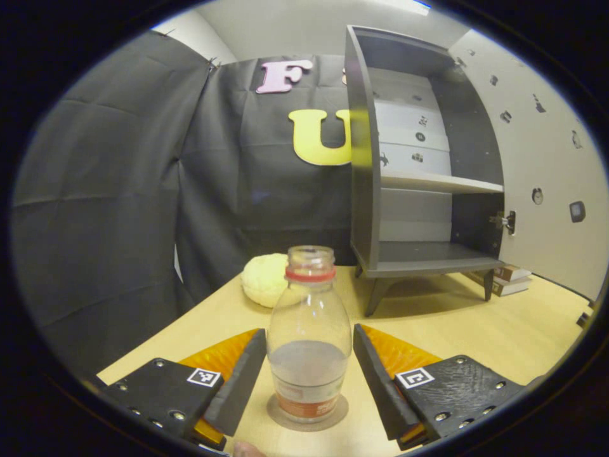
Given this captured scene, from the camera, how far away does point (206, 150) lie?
2.459ft

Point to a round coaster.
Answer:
(308, 424)

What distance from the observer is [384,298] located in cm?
47.0

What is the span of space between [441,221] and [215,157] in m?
0.927

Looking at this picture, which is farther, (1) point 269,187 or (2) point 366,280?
(1) point 269,187

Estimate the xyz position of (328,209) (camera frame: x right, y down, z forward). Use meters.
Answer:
(0.091, -0.082, 0.771)

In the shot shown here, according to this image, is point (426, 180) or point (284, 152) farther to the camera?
point (284, 152)

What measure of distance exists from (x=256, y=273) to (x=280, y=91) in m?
0.945

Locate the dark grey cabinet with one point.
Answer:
(413, 171)

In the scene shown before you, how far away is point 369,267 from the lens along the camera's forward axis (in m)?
0.353

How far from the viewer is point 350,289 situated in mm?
542

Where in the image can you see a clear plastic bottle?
(309, 330)

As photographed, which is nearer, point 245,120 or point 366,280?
point 366,280

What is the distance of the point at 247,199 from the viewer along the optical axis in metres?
0.789

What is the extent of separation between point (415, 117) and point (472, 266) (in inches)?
25.40

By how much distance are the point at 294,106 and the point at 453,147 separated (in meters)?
0.700

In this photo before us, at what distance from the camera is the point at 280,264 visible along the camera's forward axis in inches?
17.61

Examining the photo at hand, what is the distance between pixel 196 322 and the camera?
1.086 ft

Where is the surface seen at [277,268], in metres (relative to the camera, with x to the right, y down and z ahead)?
(-0.060, 0.099, 0.438)

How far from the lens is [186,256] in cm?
79.3
